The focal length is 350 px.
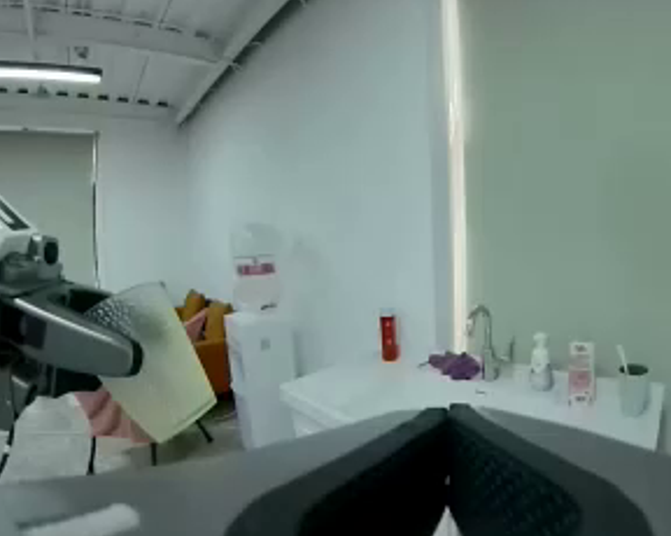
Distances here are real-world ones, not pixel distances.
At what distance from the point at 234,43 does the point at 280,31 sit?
1.662 feet

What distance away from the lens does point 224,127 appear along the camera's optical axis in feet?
10.450

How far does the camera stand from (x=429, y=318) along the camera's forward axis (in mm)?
1273

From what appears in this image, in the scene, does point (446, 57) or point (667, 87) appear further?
point (446, 57)

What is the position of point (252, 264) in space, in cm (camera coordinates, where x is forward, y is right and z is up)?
(193.8, -43.9, 1.6)

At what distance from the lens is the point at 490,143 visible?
1155 mm

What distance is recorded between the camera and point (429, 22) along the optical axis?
1.164 m

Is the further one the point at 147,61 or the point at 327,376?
the point at 147,61

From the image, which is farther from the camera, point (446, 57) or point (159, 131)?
point (159, 131)

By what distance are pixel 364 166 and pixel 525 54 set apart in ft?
2.660

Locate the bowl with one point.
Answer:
(171, 364)

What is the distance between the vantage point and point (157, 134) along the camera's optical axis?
14.438ft

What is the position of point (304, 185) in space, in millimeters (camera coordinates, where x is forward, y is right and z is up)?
(1978, -184, 454)

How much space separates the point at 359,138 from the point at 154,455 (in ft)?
6.901

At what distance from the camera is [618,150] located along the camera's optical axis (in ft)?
2.555

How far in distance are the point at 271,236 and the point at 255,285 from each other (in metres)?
0.276

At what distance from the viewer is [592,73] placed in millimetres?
803

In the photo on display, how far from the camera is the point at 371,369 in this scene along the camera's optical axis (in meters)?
1.274
